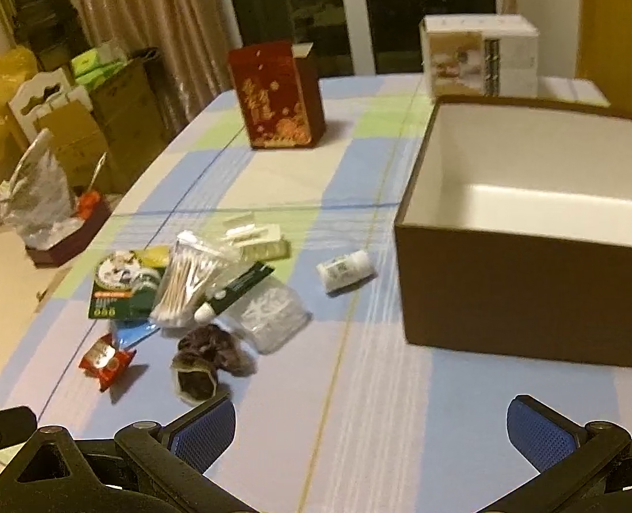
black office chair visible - No.
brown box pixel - [587, 294]
